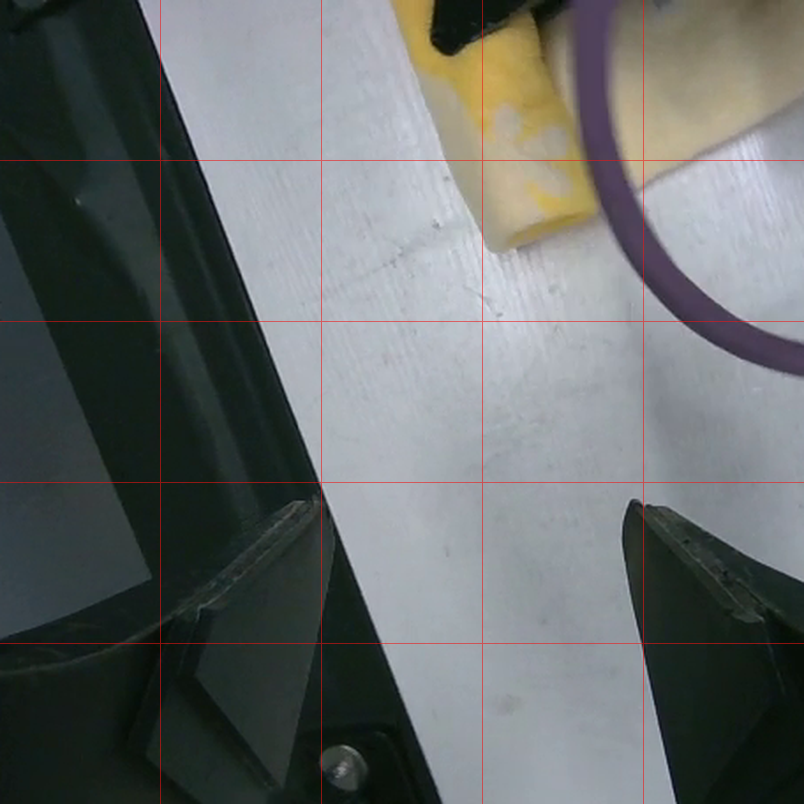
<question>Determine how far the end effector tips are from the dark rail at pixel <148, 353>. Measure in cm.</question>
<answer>29.7</answer>
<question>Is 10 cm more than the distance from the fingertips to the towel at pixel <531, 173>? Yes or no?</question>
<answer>No.</answer>
